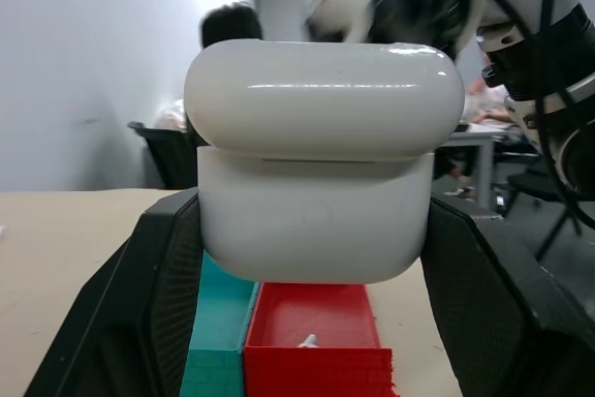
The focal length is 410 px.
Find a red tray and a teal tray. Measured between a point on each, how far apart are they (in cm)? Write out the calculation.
Red tray: pixel (343, 375), depth ≈ 21.8 cm
Teal tray: pixel (213, 382), depth ≈ 22.3 cm
Gap in the image plane ≈ 7.1 cm
Depth gap = 22.3 - 21.8 = 0.5 cm
Straight-line distance = √(gap in the image plane² + depth gap²) = √(7.1² + 0.5²) = 7.1 cm
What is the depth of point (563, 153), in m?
0.289
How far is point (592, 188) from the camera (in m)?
0.285
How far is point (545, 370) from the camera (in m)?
0.061
